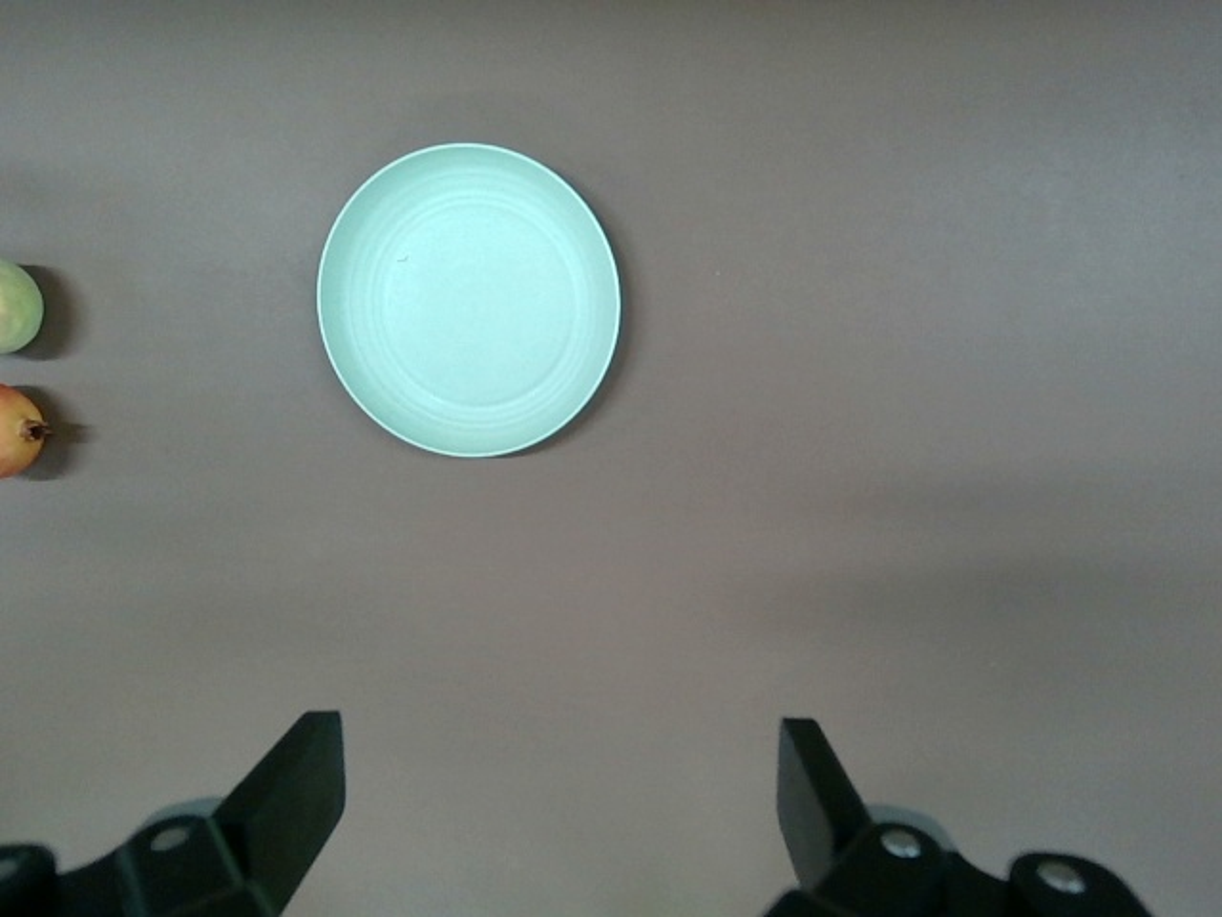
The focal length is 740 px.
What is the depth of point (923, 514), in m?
0.57
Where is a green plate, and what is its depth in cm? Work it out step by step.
Position in the image: (468, 281)
Opposite edges: (468, 144), (468, 455)
Apparent size = 455 - 144 = 311 px
True size ≈ 23.0 cm
Distance from the camera = focal length * true size / apparent size = 740 * 23.0 / 311 = 54.7 cm
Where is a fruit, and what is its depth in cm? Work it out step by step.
Position in the image: (20, 291)
Opposite edges: (21, 268), (21, 346)
Apparent size = 346 - 268 = 78 px
True size ≈ 6.0 cm
Distance from the camera = focal length * true size / apparent size = 740 * 6.0 / 78 = 56.9 cm
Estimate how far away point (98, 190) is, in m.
0.57
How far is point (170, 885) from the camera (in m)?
0.10
